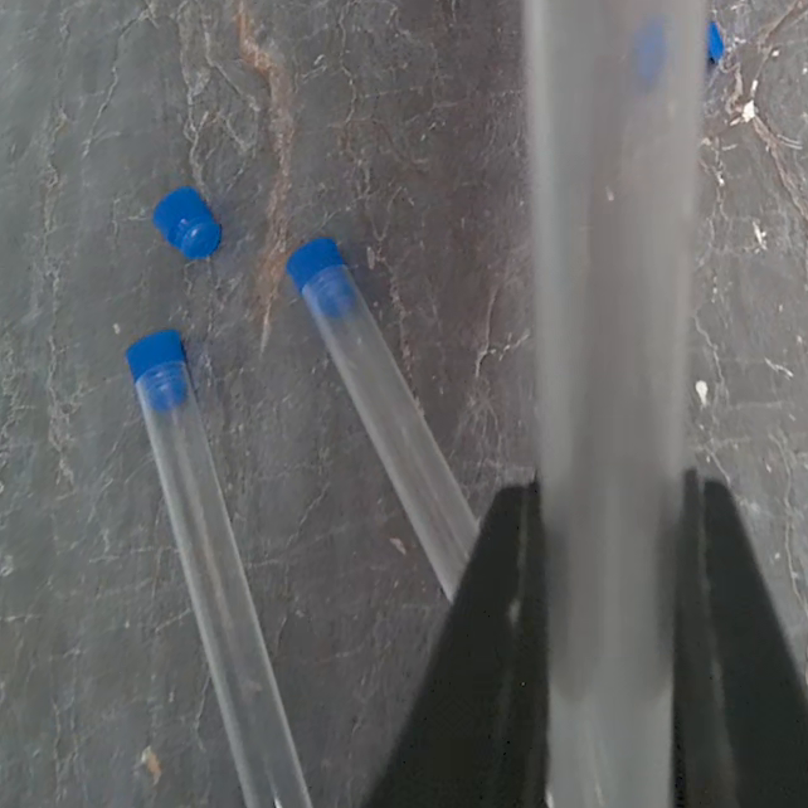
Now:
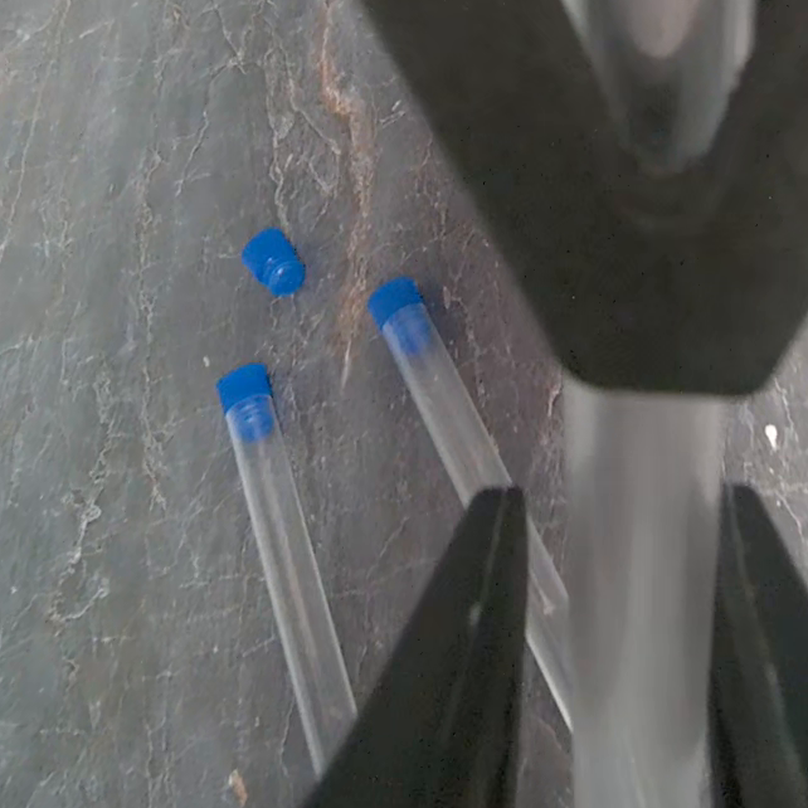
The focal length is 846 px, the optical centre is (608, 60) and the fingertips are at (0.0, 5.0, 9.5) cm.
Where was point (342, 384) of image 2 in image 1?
[261, 349]
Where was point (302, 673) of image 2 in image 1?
[218, 646]
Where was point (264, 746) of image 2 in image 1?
[179, 721]
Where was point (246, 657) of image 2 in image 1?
[159, 632]
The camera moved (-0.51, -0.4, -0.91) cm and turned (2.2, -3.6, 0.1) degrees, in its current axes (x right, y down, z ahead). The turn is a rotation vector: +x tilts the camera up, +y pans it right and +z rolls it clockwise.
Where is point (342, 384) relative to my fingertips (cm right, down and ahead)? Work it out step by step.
Match in image 1: (261, 349)
Lens distortion: small
Corrected for the turn = (261, 349) rotated by (-2.2, 3.6, -0.1) degrees = (318, 379)
Shift in x = 318 - 342 = -24 px
Pixels from centre = 318 - 608 = -290 px
Depth = (focal length × move right - pixels from centre × move ahead) / shift = (846 × (-0.51) - (-290) × (-0.91)) / (-24) = (-431.46 - 263.9) / (-24) = -695.36 / (-24) = 29.0 cm
Right of the camera ≈ -9.1 cm
Down from the camera ≈ 10.4 cm
Offset = (right, down, depth) - fingertips = (-9.1, 10.4, 29.0) - (0.0, 5.0, 9.5) = (-9.1, 5.4, 19.5) cm
Is that point where the fingertips would close? no
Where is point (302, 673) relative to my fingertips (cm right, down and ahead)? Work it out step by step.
Match in image 1: (218, 646)
Lens distortion: small
Corrected for the turn = (218, 646) rotated by (-2.2, 3.6, -0.1) degrees = (272, 679)
Shift in x = 272 - 302 = -30 px
Pixels from centre = 272 - 608 = -336 px
Depth = (focal length × move right - pixels from centre × move ahead) / shift = (846 × (-0.51) - (-336) × (-0.91)) / (-30) = (-431.46 - 305.76) / (-30) = -737.22 / (-30) = 24.6 cm
Right of the camera ≈ -8.9 cm
Down from the camera ≈ 16.8 cm
Offset = (right, down, depth) - fingertips = (-8.9, 16.8, 24.6) - (0.0, 5.0, 9.5) = (-8.9, 11.8, 15.1) cm
Is that point where the fingertips would close? no
